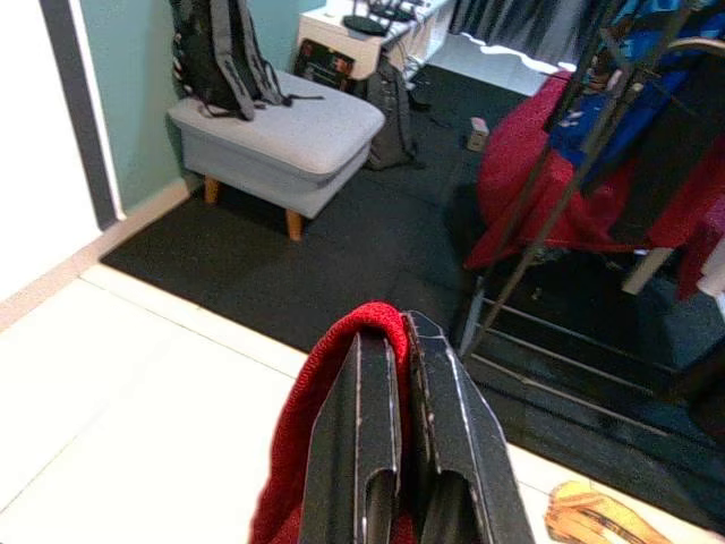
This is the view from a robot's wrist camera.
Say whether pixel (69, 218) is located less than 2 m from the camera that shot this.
yes

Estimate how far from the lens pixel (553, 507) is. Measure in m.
Roughly 1.051 m from the viewpoint.

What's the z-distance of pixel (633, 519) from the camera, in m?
Roughly 1.059 m from the viewpoint.

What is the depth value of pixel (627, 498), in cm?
Around 110.8 cm.

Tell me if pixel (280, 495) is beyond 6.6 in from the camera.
no

